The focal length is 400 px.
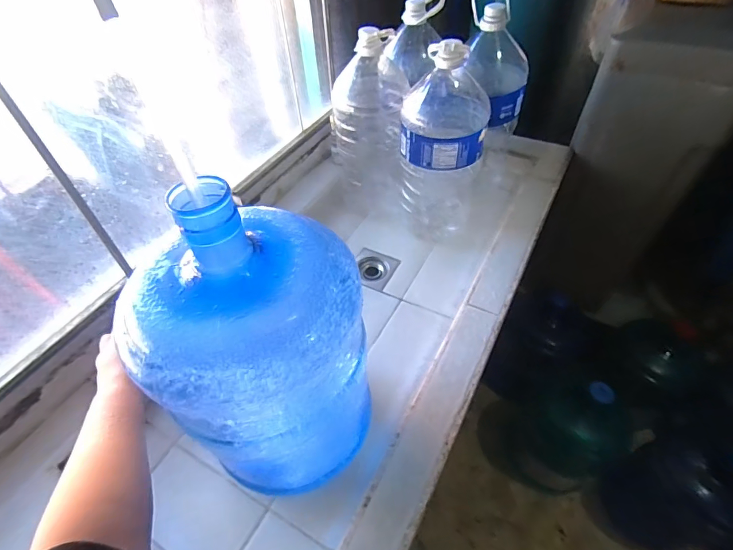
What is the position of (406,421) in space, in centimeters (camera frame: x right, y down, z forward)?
(6.2, 22.7, 60.6)

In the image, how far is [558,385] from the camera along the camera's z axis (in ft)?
3.898

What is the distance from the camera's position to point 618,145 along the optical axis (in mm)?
1001

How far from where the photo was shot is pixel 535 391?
1232mm

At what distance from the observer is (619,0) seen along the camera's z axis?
42.60 inches

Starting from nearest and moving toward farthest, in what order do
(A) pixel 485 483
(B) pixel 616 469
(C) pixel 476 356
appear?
1. (C) pixel 476 356
2. (B) pixel 616 469
3. (A) pixel 485 483

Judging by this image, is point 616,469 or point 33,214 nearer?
point 33,214

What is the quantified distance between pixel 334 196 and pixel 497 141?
0.437 meters

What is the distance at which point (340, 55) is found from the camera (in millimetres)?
1034

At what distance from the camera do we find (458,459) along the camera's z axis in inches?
50.09

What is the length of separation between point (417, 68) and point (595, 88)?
1.381 ft

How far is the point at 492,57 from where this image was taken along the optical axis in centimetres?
82.9

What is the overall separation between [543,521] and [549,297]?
2.246 ft

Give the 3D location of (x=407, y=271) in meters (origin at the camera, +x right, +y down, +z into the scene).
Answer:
(0.094, -0.006, 0.908)

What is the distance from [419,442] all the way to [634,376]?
1.099 meters

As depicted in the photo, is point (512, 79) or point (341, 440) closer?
point (341, 440)

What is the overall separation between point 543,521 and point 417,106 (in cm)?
124.1

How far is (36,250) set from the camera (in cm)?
57.5

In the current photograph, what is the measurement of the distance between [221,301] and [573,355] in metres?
1.153

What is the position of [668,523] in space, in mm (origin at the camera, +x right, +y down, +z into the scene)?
(785, 648, 1027)

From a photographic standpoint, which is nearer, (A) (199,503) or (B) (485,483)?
(A) (199,503)

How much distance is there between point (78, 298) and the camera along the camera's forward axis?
2.148 feet

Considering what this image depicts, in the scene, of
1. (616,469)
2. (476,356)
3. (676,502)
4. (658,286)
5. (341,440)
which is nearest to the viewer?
(341,440)
